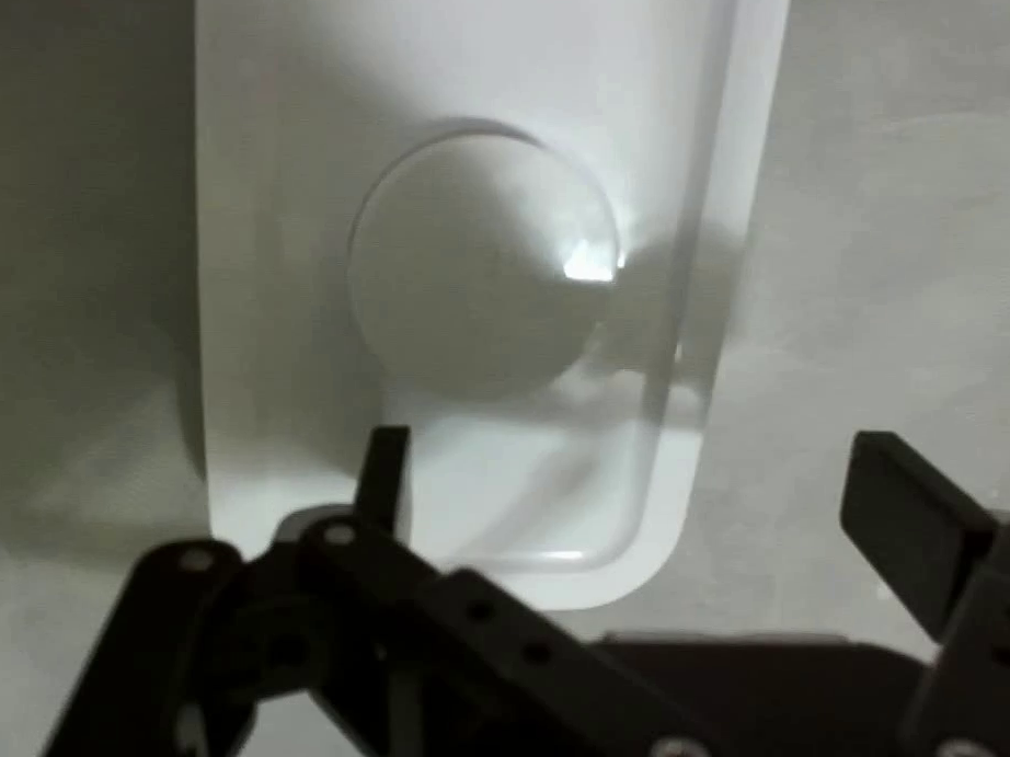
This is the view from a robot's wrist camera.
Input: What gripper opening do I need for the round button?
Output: 6.2 cm
